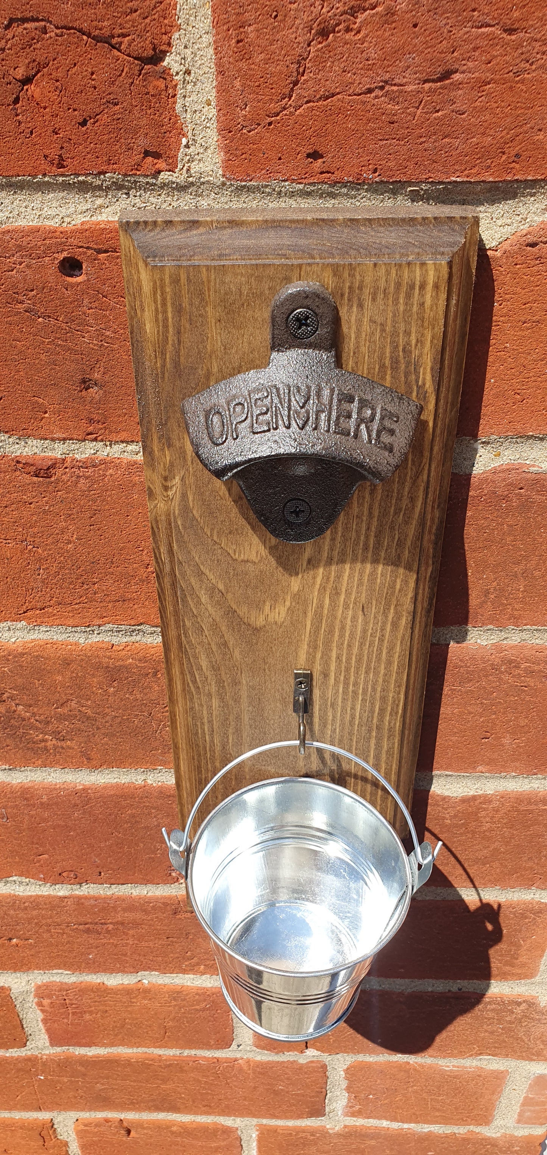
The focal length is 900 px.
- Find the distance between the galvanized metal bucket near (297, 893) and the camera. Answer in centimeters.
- 38.2 cm.
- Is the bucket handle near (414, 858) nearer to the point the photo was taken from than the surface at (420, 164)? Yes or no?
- No.
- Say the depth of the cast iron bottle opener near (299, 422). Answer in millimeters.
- 276 mm.
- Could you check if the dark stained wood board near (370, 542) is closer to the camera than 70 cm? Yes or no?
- Yes.
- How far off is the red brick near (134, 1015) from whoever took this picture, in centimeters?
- 49.5 cm.
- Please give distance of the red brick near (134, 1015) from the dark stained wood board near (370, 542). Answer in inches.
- 12.8 in.
